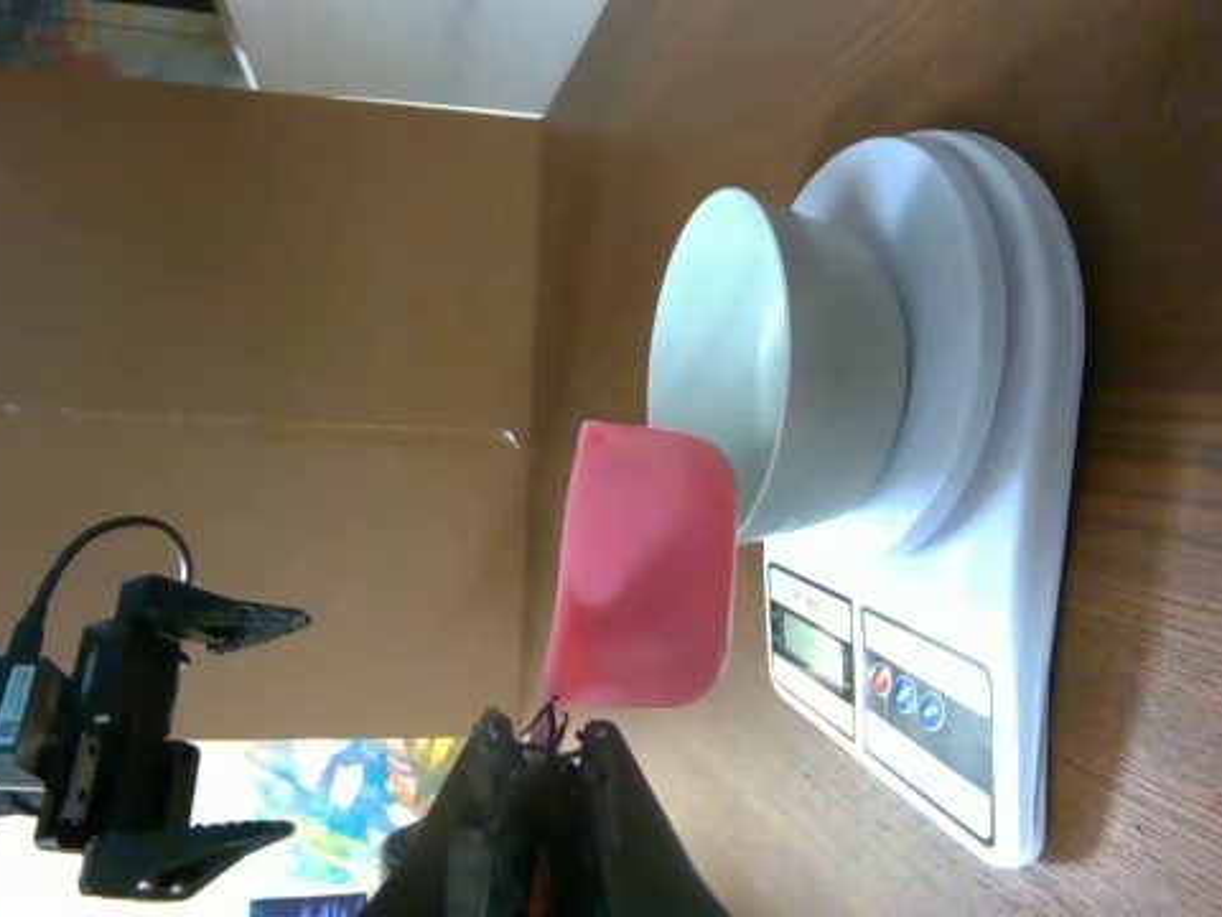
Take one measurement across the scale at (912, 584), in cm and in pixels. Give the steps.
True size ≈ 21.5 cm
Opposite edges: (896, 790), (949, 132)
Size in pixels = √((949 - 896)² + (790 - 132)²) = 660 px
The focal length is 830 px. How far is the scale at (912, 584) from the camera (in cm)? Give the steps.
Distance from the camera = focal length · true size / size in pixels = 830 · 21.5 / 660 = 27.0 cm
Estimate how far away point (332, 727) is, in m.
1.072
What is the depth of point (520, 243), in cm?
108.7
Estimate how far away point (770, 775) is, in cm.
40.7
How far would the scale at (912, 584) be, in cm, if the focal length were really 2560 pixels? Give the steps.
Distance from the camera = focal length · true size / size in pixels = 2560 · 21.5 / 660 = 83.4 cm
